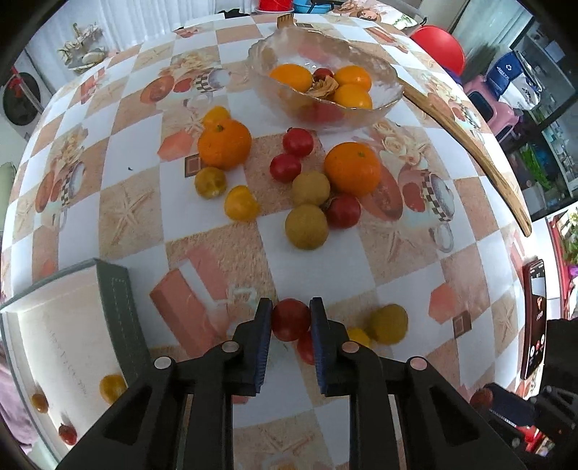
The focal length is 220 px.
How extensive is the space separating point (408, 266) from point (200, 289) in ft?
0.472

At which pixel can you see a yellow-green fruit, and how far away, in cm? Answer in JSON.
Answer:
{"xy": [388, 323], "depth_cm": 11.8}

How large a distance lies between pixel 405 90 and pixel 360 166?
0.177 m

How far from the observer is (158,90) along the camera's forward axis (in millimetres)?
164

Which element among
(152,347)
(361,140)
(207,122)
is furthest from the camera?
(361,140)

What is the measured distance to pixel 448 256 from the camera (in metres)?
0.153

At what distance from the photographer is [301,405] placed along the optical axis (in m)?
0.118

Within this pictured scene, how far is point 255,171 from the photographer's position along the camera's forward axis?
151 millimetres

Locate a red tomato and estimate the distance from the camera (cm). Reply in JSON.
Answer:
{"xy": [290, 319], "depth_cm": 11.2}

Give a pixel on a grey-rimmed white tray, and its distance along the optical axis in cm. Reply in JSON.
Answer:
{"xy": [119, 304], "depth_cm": 10.2}

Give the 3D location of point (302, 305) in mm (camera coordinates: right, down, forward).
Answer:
(6, 32, 118)

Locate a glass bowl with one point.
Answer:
(383, 78)

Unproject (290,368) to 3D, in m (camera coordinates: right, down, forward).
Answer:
(0.000, 0.075, 0.124)

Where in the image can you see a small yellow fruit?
[358, 336]

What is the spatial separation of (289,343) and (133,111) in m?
0.258

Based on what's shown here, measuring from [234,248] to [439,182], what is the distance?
187 mm

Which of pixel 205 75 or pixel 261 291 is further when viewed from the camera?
pixel 205 75

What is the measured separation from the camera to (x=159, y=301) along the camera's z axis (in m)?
0.123

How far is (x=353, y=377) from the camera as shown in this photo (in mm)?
67

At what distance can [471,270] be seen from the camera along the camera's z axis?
0.154m

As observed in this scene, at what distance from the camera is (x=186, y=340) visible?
0.120 meters
